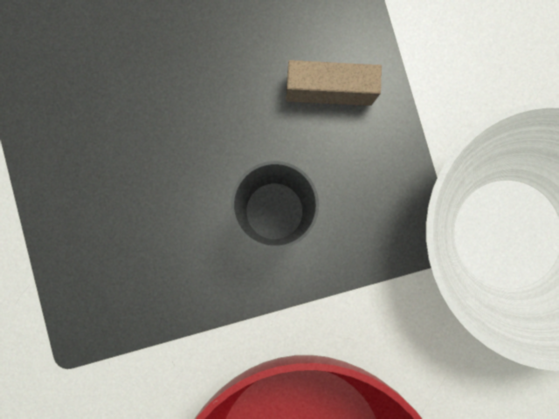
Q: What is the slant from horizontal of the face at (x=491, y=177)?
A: 57 deg
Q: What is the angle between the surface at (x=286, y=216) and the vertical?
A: 90 deg
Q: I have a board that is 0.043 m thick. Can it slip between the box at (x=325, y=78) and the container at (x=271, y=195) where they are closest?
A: Yes
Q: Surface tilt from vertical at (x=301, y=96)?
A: 0 deg
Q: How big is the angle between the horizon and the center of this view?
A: 87 deg
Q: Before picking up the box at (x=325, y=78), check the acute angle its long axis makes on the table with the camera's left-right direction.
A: 3 deg
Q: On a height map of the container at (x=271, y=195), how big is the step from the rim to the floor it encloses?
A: 0.074 m
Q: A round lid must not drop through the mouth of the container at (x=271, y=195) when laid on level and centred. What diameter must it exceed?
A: 0.050 m
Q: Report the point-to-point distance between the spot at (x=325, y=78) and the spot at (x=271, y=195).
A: 0.095 m
